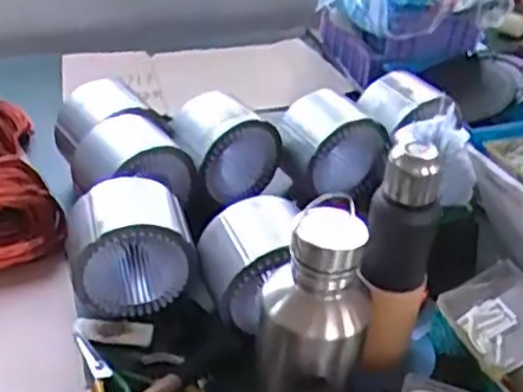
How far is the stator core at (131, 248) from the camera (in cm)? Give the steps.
Edge pixels: (131, 177), (131, 318)
Real size ~ 18.3 cm
Apparent size = 318 - 177 = 141 px
Focal length ~ 740 px
Distance = focal length * real size / apparent size = 740 * 18.3 / 141 = 96.0 cm
